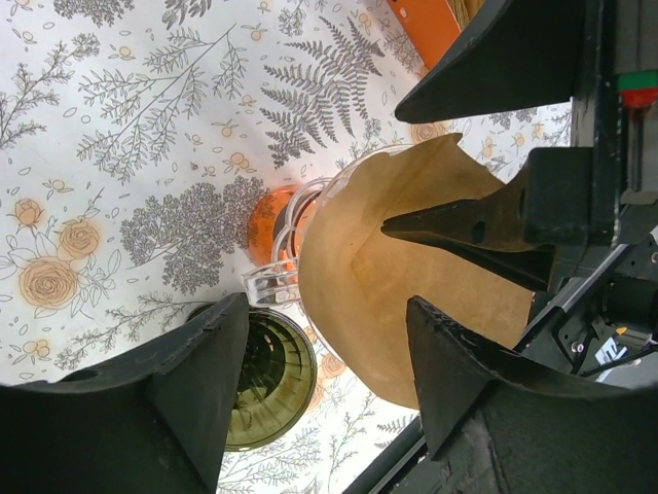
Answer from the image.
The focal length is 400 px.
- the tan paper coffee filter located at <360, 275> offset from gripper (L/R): Right 1.6 centimetres
